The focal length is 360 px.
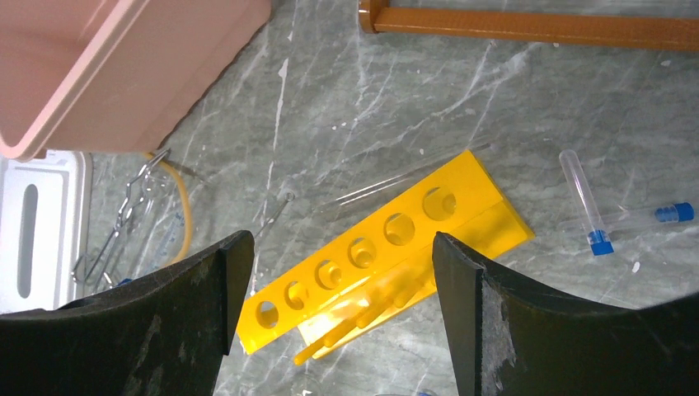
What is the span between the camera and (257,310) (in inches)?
11.28

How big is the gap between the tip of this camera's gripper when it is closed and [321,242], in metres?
0.220

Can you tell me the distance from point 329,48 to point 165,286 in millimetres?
332

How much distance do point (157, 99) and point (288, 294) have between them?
10.28 inches

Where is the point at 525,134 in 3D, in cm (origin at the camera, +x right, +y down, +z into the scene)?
(14.2, -5.2, 29.7)

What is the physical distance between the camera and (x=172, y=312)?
8.6 centimetres

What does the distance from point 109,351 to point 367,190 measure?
0.958ft

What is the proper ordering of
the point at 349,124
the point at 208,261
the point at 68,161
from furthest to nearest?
the point at 68,161 → the point at 349,124 → the point at 208,261

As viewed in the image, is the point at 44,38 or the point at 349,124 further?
the point at 44,38

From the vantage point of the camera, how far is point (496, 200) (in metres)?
0.219

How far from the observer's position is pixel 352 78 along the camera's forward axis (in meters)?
0.358

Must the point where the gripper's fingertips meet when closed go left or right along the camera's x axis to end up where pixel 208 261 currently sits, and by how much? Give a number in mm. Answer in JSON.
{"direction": "left", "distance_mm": 39}

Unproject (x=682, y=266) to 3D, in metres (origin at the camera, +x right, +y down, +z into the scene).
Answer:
(0.236, 0.050, 0.256)

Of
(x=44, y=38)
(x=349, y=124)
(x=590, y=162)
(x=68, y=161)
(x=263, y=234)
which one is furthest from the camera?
(x=68, y=161)

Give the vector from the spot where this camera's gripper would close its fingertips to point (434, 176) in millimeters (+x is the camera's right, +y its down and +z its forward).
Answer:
(57, -32, 84)

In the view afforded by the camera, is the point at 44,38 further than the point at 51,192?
No

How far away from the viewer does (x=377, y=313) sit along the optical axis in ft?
1.053

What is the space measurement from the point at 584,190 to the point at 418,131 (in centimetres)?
14.3

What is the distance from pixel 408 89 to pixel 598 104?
15.5cm

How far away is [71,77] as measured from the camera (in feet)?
0.965

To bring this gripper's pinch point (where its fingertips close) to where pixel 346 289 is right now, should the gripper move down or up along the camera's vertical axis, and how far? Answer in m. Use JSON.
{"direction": "down", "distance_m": 0.048}

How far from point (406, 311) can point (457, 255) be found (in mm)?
236

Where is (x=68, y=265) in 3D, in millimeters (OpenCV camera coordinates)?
(-406, 97, 499)

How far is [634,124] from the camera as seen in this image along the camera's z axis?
26.9cm

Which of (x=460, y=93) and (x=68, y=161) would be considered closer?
(x=460, y=93)

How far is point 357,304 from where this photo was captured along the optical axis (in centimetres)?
32.1

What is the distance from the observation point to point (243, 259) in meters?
0.138
